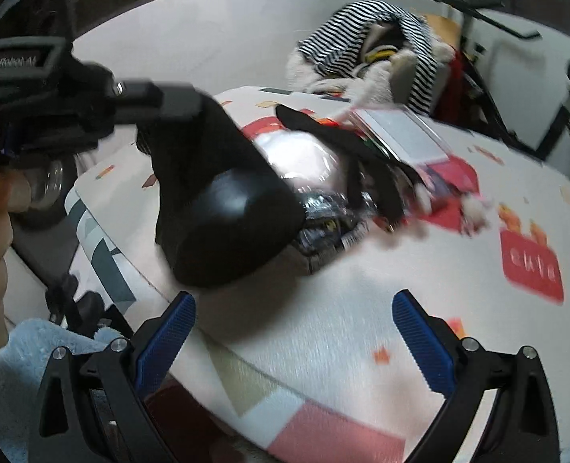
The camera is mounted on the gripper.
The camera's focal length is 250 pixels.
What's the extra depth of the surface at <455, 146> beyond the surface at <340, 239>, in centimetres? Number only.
13.3
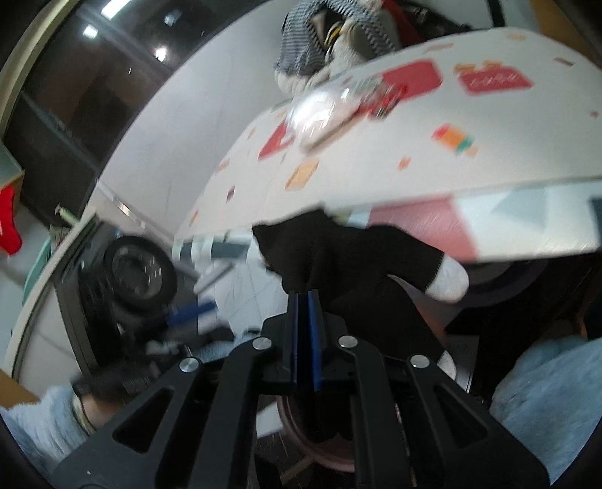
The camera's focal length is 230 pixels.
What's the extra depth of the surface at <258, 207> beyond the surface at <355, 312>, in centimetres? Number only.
17.9
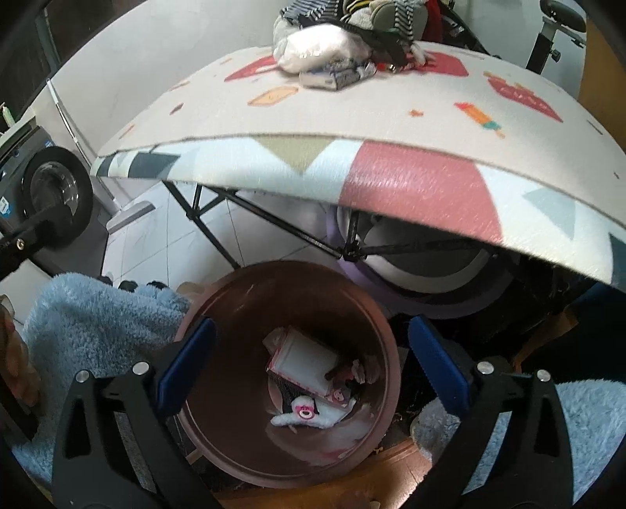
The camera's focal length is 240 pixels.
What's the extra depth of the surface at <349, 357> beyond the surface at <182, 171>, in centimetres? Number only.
22.9
